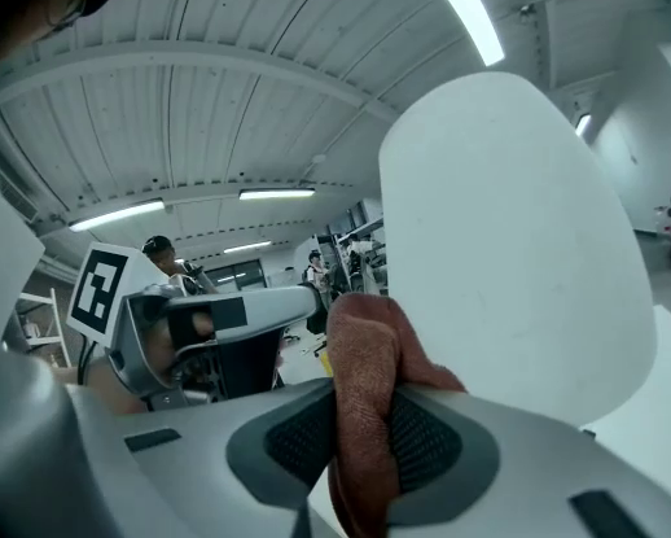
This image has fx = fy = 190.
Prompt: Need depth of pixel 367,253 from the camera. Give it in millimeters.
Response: 3515

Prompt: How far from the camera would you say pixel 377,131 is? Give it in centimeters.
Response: 246.9

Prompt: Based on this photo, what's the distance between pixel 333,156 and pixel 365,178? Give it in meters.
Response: 1.197

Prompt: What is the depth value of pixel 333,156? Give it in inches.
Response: 113.8

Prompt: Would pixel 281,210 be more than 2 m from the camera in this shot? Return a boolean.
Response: true

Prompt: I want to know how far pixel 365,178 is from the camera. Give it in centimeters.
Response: 388.1

